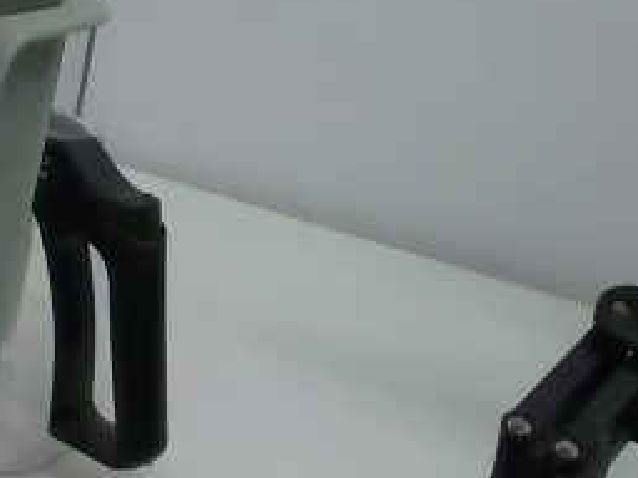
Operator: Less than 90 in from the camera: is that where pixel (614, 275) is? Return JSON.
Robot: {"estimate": true}
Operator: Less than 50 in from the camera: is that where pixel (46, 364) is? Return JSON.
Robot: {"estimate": true}
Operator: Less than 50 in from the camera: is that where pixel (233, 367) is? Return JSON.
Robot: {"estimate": true}
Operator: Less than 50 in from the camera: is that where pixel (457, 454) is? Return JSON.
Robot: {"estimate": true}
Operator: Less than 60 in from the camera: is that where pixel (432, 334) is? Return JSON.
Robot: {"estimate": true}
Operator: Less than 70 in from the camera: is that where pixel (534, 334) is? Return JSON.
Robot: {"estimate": true}
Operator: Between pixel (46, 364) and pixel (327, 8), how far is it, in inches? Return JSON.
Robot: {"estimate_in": 13.9}
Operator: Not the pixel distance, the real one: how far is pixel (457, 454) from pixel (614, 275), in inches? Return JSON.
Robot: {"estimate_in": 11.6}
